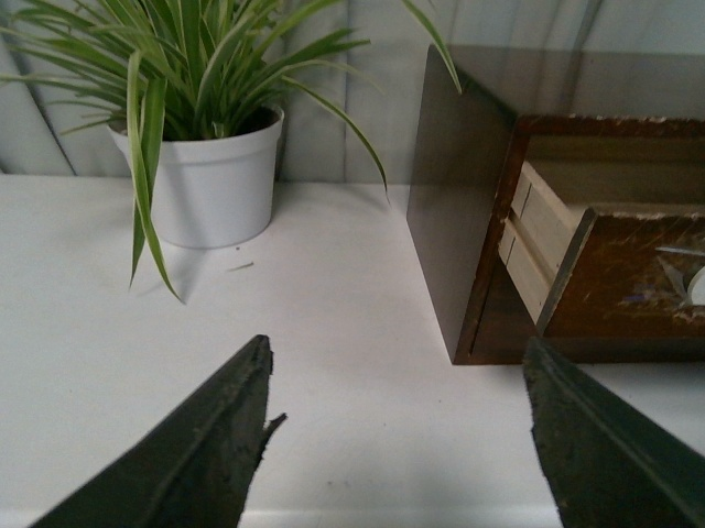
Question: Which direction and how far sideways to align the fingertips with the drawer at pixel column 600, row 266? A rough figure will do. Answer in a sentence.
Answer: Measured left/right from the fingertips, the drawer sits 10 cm to the right.

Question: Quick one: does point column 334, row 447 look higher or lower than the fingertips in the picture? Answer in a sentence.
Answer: In the picture, point column 334, row 447 appears lower than the fingertips.

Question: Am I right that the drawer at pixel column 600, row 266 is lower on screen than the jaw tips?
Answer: No.

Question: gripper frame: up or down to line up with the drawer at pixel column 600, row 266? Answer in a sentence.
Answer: In the gripper frame, the vertical direction toward the drawer at pixel column 600, row 266 is down.

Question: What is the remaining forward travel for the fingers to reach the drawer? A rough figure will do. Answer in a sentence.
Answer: Along where the gripper points, the separation between its tips and the drawer is 10 cm.

